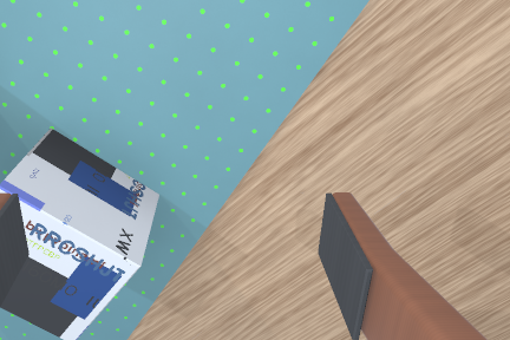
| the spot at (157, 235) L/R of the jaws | Left |
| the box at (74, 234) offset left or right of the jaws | 2.1 inches left |
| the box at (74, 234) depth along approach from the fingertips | 2.5 inches |
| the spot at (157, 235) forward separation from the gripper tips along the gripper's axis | 5.0 inches |
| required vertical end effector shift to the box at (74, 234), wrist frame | 2.0 inches down |
